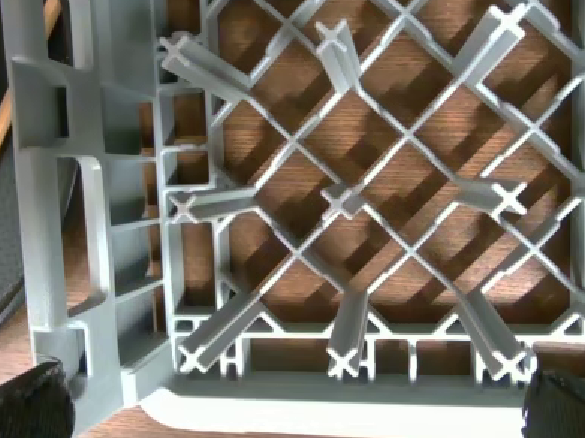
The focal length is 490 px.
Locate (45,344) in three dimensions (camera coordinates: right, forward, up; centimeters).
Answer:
(-9.1, 18.0, -4.6)

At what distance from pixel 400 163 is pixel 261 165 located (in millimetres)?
72

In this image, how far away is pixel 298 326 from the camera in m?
0.25

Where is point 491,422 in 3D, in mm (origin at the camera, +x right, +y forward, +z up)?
(89, 217, -91)

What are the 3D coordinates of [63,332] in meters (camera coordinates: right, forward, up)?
(-0.088, 0.187, -0.044)

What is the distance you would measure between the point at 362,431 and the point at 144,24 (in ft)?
0.73

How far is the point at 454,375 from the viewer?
0.800 ft

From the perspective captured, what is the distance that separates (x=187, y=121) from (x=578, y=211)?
197mm

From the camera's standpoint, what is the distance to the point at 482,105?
23.3cm

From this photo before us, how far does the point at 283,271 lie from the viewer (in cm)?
23.7

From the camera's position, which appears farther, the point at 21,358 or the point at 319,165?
the point at 21,358

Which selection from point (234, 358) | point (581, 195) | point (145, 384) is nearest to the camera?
point (581, 195)

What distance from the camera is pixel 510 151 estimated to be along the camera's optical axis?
0.693 ft

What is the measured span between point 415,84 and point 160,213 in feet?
0.47

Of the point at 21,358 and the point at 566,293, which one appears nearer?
the point at 566,293

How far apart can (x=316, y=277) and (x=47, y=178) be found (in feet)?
0.45

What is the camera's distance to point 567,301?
0.768 ft

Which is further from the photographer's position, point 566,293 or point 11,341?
point 11,341

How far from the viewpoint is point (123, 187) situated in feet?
0.77

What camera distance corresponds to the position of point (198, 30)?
25.1 centimetres

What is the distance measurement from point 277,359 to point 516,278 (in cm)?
13.0

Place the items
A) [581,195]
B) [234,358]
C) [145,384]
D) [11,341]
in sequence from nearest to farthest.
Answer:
[581,195] → [145,384] → [234,358] → [11,341]

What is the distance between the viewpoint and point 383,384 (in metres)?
0.24
